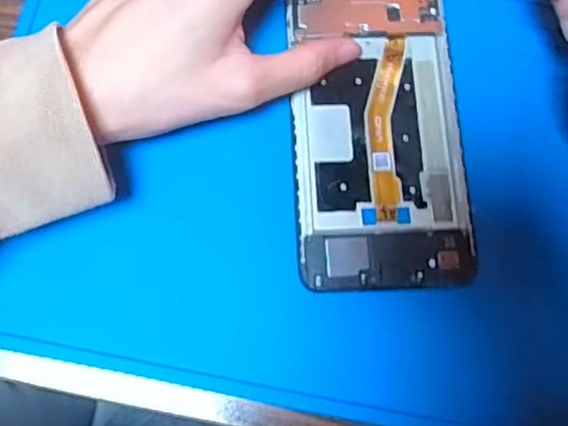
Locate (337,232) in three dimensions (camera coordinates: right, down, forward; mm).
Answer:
(21, 6, 263)

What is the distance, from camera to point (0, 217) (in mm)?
220

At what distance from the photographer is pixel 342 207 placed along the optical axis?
268mm

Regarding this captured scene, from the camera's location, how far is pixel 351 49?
0.878 ft

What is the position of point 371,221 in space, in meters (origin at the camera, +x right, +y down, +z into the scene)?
(0.035, 0.002, 0.267)

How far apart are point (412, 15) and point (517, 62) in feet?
0.172

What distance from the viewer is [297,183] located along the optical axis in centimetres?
26.6

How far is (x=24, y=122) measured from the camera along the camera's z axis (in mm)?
210

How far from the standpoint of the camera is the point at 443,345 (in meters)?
0.268

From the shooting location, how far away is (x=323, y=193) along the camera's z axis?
26.7 cm

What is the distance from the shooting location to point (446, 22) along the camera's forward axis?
28.0 cm

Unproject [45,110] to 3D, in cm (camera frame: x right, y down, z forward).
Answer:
(-8.1, -3.5, 21.1)

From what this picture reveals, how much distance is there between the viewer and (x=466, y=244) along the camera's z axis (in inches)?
10.50
